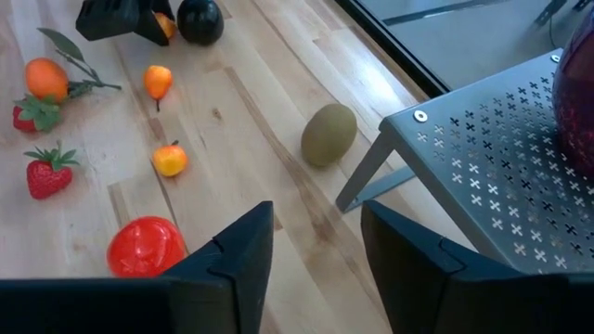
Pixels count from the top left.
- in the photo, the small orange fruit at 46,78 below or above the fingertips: Above
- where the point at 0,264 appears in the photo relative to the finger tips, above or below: Below
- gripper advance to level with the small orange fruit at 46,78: 0.210 m
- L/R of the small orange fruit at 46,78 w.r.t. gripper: Left
